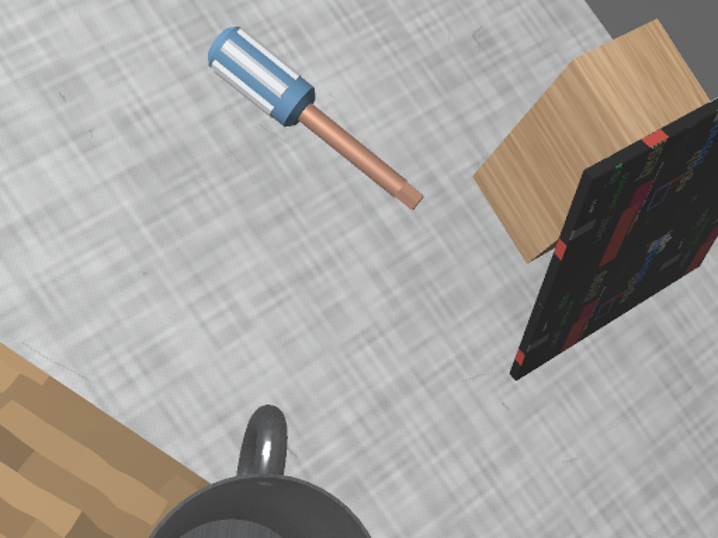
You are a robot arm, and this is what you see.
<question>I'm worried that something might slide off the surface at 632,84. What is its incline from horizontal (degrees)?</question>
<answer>0°</answer>
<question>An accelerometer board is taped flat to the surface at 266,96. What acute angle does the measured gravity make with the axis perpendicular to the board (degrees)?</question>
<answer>53°</answer>
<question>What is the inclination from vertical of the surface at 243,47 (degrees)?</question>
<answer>83°</answer>
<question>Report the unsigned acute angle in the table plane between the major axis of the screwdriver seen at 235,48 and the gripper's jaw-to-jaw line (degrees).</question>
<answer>33°</answer>
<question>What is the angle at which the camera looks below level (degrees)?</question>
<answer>68°</answer>
